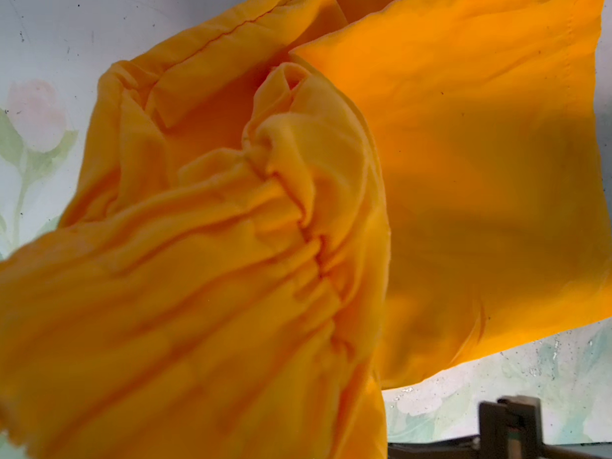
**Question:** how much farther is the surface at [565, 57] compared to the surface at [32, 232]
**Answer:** roughly 5.3 cm

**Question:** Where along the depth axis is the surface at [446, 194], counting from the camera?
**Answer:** roughly 29.7 cm

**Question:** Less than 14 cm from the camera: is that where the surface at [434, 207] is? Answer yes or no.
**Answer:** no

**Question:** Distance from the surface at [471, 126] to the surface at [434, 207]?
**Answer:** roughly 6.7 cm

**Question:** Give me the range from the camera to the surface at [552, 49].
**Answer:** roughly 29.4 cm

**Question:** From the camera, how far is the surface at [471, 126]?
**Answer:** roughly 29.2 cm

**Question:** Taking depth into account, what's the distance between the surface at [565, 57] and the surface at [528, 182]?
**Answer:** roughly 9.4 cm

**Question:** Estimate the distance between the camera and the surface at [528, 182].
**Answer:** roughly 31.3 cm

